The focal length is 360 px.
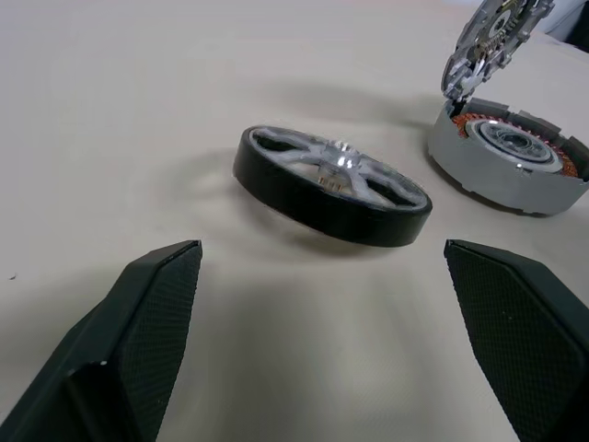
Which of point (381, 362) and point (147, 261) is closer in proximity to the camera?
point (147, 261)

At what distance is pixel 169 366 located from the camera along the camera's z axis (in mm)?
76

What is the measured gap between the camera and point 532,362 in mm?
67

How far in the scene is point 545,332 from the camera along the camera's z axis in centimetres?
6.3

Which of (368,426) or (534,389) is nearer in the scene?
(534,389)

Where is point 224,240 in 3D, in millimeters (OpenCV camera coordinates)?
(-30, 7, 149)

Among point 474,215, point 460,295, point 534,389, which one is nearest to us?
point 534,389

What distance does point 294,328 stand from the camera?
0.388 ft

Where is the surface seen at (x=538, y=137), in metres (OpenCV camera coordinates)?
(0.157, -0.056, 0.235)

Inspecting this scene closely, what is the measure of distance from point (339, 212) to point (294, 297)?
3.4 cm

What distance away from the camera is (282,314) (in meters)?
0.12

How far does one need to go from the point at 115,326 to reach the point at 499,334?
7.5cm

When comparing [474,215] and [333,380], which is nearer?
[333,380]

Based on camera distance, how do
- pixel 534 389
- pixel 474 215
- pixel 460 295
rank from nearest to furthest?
pixel 534 389 < pixel 460 295 < pixel 474 215

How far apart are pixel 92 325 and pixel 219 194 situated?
11.4cm

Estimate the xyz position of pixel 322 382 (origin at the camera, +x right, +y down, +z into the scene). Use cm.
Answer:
(0.7, 4.7, 10.6)

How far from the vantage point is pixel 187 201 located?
0.16m

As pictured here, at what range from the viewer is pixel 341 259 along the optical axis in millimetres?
149

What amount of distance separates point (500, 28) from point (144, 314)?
0.792ft

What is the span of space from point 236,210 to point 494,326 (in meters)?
0.12

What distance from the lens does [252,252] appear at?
5.71 inches

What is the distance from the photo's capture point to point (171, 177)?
0.17 m

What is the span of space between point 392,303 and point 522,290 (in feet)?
0.22
